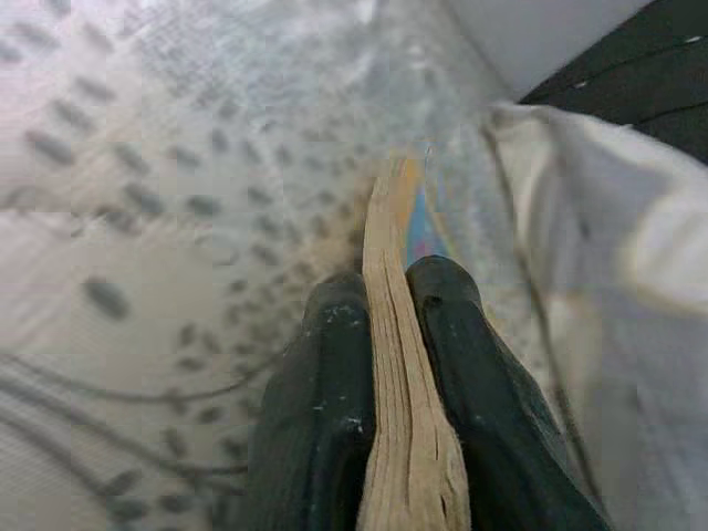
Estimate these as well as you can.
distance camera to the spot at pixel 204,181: 0.103 meters
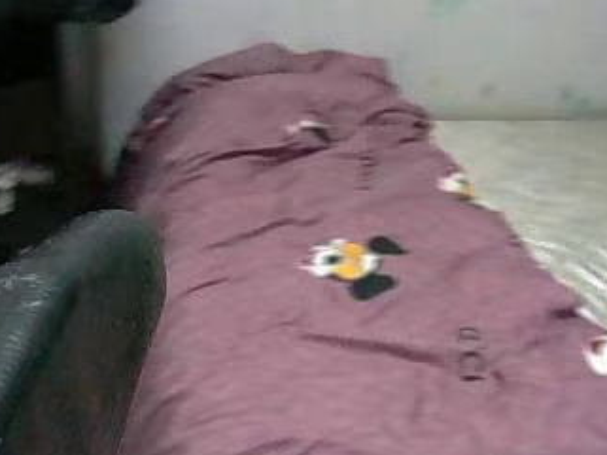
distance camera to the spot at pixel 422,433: 0.615 meters
